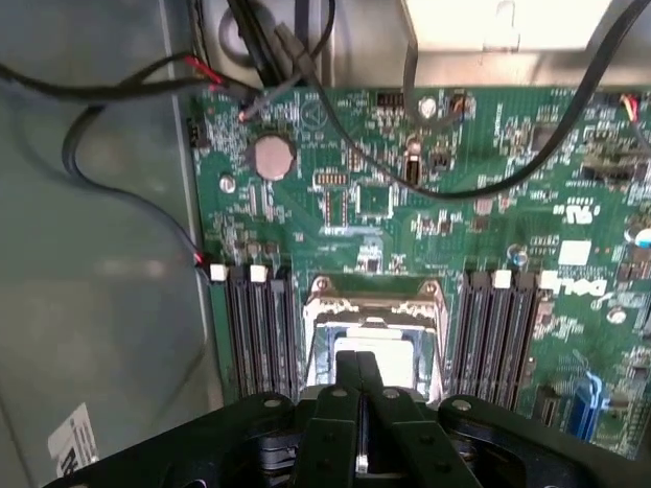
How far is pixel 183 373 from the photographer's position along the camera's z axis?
207 mm

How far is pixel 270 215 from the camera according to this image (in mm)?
211

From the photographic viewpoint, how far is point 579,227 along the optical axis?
0.194m

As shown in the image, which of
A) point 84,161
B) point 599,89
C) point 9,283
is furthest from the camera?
point 599,89

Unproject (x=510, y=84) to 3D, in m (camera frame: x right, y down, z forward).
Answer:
(0.080, -0.069, 0.177)

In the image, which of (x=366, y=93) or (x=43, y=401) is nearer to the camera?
(x=43, y=401)

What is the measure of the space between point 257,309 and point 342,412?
138mm

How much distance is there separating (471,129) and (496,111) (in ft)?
0.041

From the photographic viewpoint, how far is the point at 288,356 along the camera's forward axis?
0.239 m

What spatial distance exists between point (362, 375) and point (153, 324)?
100 millimetres

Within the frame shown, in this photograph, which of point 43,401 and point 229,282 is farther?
point 229,282

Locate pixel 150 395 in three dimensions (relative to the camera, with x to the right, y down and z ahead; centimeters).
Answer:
(-7.6, 6.6, 17.6)

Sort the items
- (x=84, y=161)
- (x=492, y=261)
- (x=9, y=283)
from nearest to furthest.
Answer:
(x=9, y=283) < (x=84, y=161) < (x=492, y=261)

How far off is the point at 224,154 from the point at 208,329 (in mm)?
101

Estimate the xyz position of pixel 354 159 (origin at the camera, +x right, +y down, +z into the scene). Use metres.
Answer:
(0.014, -0.040, 0.196)

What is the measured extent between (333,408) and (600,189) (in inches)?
6.49

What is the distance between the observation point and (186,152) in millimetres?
199

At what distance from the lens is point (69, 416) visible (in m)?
0.127

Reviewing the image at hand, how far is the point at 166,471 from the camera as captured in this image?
0.248ft

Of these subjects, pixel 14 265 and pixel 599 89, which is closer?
pixel 14 265

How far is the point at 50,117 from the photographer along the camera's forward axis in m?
0.117

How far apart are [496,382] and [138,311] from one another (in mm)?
188

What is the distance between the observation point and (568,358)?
220 millimetres
